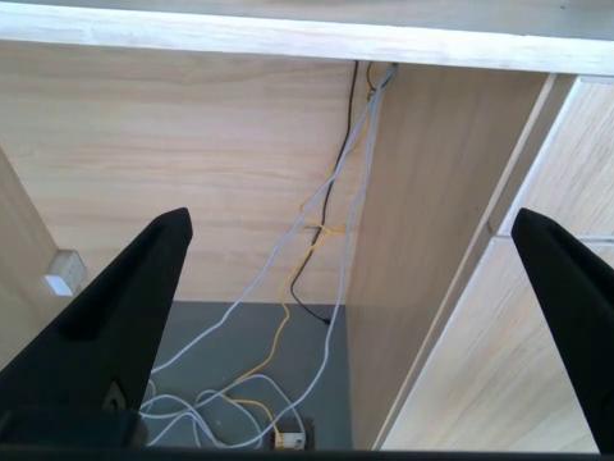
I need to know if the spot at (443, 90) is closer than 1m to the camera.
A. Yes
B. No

A. Yes

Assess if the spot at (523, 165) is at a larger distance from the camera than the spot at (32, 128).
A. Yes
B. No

B. No

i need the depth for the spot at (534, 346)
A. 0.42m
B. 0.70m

A. 0.42m

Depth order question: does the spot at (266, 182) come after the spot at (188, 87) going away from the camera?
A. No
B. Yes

B. Yes

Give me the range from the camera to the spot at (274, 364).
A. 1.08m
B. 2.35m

A. 1.08m

